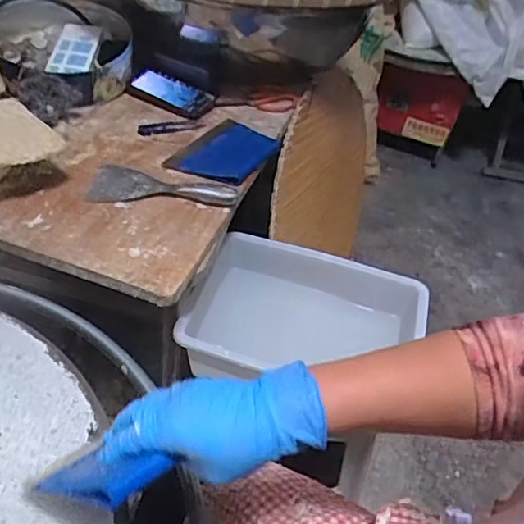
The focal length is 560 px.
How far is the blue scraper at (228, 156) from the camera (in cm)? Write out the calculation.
Edges: (162, 165), (279, 142)
Actual span across the line of sight ≈ 19.8 cm
Span in pixels = sqrt((279 - 162)^2 + (165 - 142)^2) = 119 px
Distance from the camera = focal length * actual span / span in pixels = 560 * 19.8 / 119 = 93.2 cm
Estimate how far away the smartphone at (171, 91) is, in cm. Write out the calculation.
Edges: (133, 79), (209, 110)
Actual span across the line of sight ≈ 15.5 cm
Span in pixels = sqrt((209 - 133)^2 + (110 - 79)^2) = 82 px
Distance from the camera = focal length * actual span / span in pixels = 560 * 15.5 / 82 = 105.9 cm
